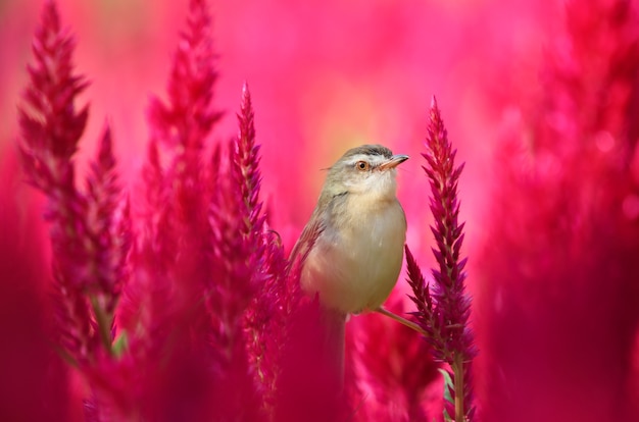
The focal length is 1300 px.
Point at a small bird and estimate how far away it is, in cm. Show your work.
Location: (352, 243)
Edges: (338, 389), (373, 145)
Size in pixels = √((373 - 338)² + (389 - 145)²) = 246 px
Real size ≈ 8.5 cm
Distance = focal length · real size / size in pixels = 1300 · 8.5 / 246 = 44.9 cm
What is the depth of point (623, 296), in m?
0.227
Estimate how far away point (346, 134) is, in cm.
54.7
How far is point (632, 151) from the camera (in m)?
0.229
